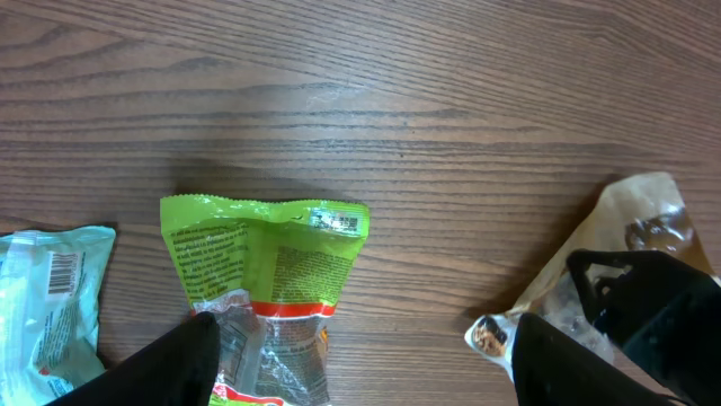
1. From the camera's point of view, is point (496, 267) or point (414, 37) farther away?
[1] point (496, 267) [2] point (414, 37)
1
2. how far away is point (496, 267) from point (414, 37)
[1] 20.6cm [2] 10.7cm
1
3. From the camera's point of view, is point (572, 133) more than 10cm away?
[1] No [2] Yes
2
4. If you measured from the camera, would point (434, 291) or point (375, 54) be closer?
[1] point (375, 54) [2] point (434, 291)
1
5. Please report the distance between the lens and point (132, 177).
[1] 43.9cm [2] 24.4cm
2
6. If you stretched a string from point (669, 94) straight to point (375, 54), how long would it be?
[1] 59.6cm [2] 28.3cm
2
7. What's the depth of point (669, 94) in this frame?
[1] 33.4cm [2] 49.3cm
1
